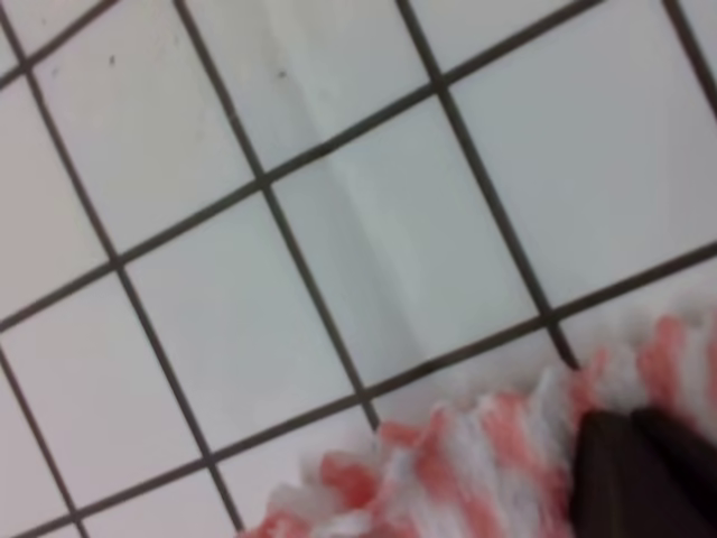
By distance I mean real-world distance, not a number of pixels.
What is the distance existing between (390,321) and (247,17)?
0.062 meters

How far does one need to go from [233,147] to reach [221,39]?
2.0 cm

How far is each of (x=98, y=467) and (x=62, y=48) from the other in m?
0.089

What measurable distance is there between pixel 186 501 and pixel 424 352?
0.063 metres

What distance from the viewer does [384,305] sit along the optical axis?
12.8 cm

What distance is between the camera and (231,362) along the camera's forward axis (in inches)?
5.46

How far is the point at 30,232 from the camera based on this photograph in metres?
0.149

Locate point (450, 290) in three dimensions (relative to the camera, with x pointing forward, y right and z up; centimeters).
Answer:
(12.4, 1.9, 0.0)

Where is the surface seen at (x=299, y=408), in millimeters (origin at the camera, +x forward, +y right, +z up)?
(137, -9, -24)

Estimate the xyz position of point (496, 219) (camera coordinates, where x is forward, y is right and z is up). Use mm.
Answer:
(119, 26, 12)

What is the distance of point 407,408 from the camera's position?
131mm

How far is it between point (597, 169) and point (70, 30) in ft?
0.346

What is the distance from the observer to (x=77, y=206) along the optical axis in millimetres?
144

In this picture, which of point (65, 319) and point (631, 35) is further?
point (65, 319)

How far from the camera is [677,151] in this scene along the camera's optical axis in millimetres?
109

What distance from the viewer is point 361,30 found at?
4.75 inches

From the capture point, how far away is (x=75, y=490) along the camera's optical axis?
0.503 ft

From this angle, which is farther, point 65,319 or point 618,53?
point 65,319

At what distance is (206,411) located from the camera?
5.59 inches

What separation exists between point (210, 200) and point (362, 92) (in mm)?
37
